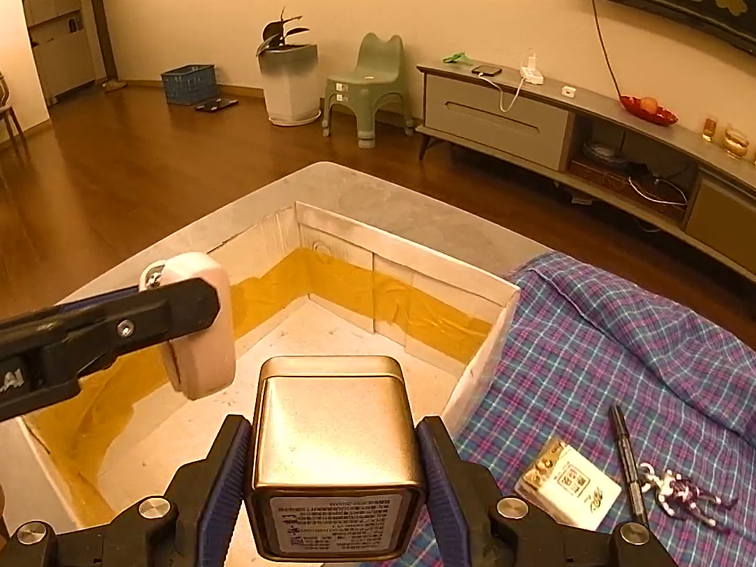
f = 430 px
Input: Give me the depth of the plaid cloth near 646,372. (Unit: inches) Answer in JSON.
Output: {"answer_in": 14.0}
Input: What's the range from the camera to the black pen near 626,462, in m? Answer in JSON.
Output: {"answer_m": 0.282}
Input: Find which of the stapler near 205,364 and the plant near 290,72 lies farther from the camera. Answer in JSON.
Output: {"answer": "plant"}
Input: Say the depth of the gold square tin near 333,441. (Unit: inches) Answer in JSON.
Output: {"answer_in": 4.2}
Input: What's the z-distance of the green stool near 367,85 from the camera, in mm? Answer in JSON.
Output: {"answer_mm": 1722}
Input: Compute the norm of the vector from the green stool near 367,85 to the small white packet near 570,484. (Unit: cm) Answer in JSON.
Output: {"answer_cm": 185.7}
